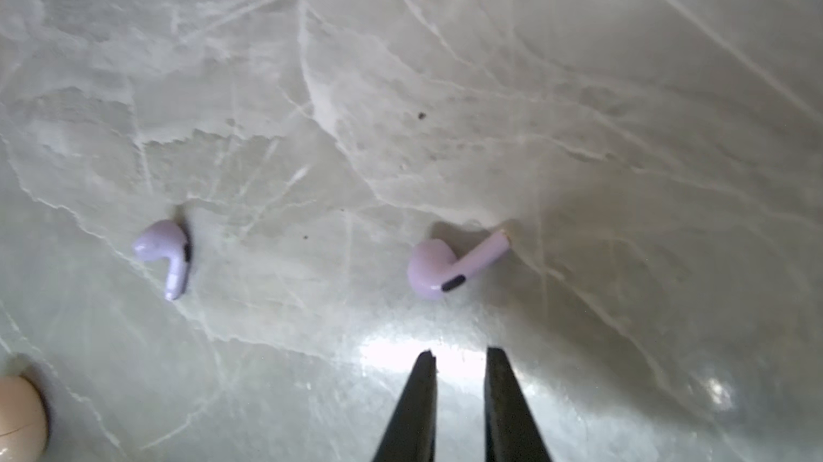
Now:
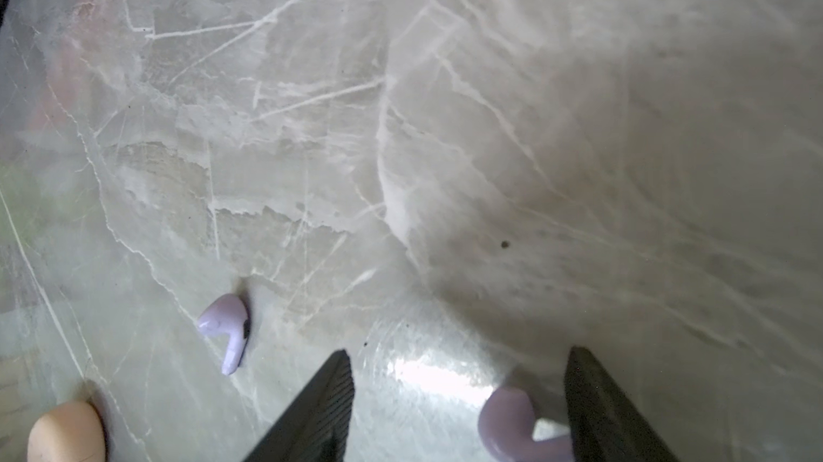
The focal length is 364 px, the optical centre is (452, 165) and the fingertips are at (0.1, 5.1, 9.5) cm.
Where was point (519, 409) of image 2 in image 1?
[442, 253]
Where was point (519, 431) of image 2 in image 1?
[443, 264]
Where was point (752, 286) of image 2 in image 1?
[613, 107]
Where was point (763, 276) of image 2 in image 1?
[621, 97]
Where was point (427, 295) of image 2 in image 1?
[358, 177]
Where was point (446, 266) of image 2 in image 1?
[372, 147]
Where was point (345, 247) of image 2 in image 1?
[278, 151]
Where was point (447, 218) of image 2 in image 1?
[370, 103]
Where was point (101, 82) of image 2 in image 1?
out of view
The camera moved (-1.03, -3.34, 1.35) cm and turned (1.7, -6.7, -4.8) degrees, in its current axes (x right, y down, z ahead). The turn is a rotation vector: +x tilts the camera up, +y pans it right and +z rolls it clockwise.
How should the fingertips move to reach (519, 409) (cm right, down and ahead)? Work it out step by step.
Same point in image 1: (442, 253)
Lens distortion: small
Corrected for the turn = (442, 253) rotated by (-1.7, 6.7, 4.8) degrees = (477, 265)
Disparity in y = 265 - 409 = -144 px
Pixels from centre = 265 - 165 = 100 px
Depth = (focal length * move down - pixels from centre * move ahead) / disparity = (364 * (-3.34) - 100 * 1.35) / (-144) = (-1215.76 - 135) / (-144) = -1350.76 / (-144) = 9.4 cm
Right of the camera ≈ 1.7 cm
Down from the camera ≈ 5.9 cm
From the fingertips = (right, down, depth) - fingertips = (1.7, 5.9, 9.4) - (0.1, 5.1, 9.5) = (1.6, 0.8, -0.1) cm
Is that point where the fingertips would close? yes
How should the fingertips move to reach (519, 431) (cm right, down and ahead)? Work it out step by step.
Same point in image 1: (443, 264)
Lens distortion: small
Corrected for the turn = (443, 264) rotated by (-1.7, 6.7, 4.8) degrees = (477, 277)
Disparity in y = 277 - 431 = -154 px
Pixels from centre = 277 - 165 = 112 px
Depth = (focal length * move down - pixels from centre * move ahead) / disparity = (364 * (-3.34) - 112 * 1.35) / (-154) = (-1215.76 - 151.2) / (-154) = -1366.96 / (-154) = 8.9 cm
Right of the camera ≈ 1.6 cm
Down from the camera ≈ 6.1 cm
From the fingertips = (right, down, depth) - fingertips = (1.6, 6.1, 8.9) - (0.1, 5.1, 9.5) = (1.5, 1.0, -0.6) cm
Is that point where the fingertips would close? yes
